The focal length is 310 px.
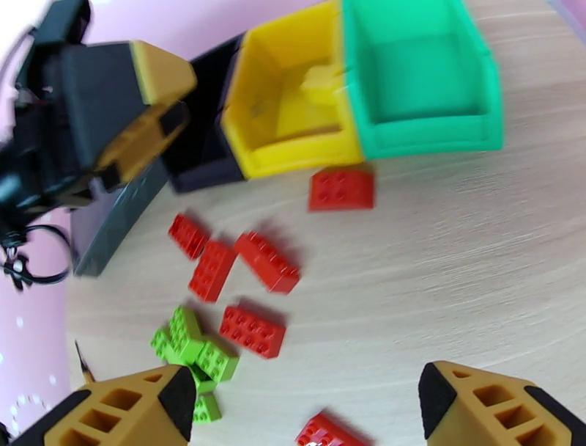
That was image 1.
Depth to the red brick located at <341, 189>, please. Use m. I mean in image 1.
0.263 metres
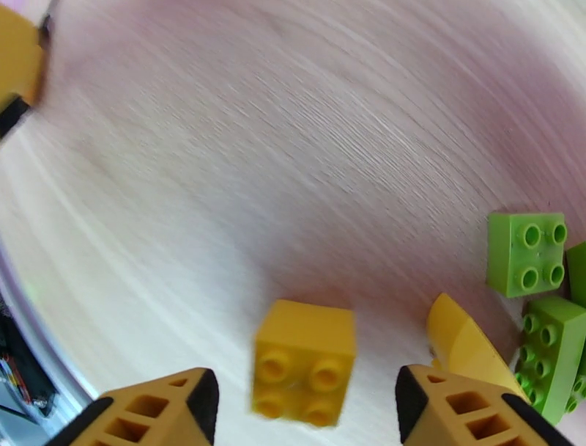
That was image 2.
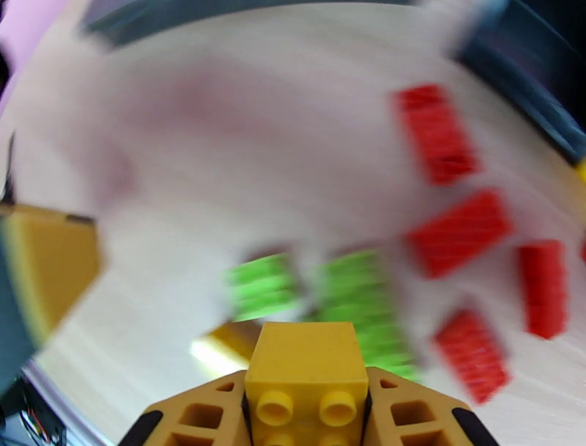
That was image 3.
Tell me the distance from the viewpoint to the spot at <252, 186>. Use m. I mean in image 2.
0.122 metres
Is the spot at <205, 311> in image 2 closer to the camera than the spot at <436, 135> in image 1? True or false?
true
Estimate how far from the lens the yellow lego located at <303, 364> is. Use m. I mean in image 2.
0.085 metres
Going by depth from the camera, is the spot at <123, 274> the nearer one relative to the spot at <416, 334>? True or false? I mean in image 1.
false
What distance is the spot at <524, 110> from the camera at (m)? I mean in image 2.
0.103 metres
